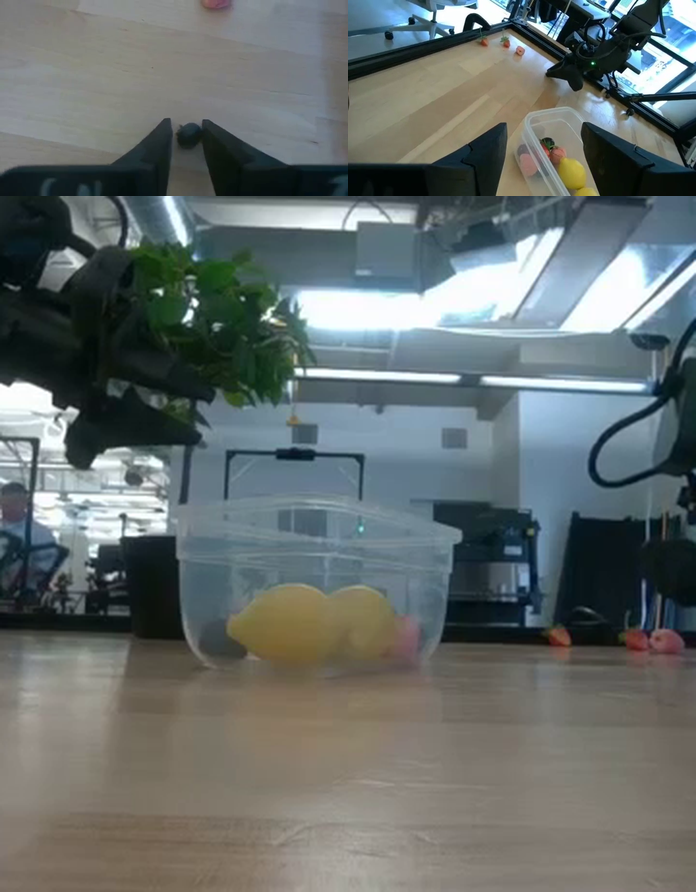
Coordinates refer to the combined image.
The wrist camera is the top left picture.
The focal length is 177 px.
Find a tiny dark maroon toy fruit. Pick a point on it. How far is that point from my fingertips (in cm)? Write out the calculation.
Where the fingertips would meet: pixel (191, 128), depth: about 10.9 cm
Tiny dark maroon toy fruit: pixel (188, 134), depth: about 9.8 cm
Forward = object depth - fingertip depth = 9.8 - 10.9 = -1.1 cm
Right of the fingertips: about -0.3 cm
Down from the fingertips: about 0.1 cm
Total distance = sqrt(forward^2 + right^2 + down^2) = sqrt((-1.1)^2 + (-0.3)^2 + 0.1^2) = 1.1 cm
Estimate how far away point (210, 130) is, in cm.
8.8
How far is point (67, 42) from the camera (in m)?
0.116
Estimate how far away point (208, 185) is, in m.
0.095
